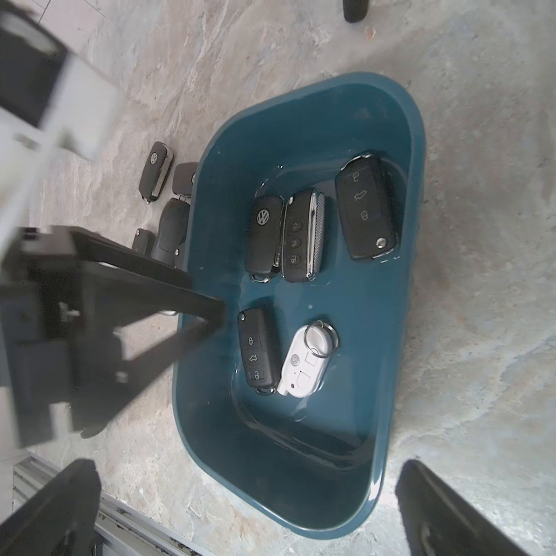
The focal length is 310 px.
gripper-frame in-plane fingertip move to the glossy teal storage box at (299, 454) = right: 0.042 meters; down: 0.128 meters
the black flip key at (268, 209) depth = 0.260 meters
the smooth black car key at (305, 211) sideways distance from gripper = right: 0.044 meters
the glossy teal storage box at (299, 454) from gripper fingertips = 0.171 meters
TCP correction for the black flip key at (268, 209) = right: 0.018 meters; up: 0.030 meters
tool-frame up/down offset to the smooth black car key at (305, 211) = up: 0.035 meters
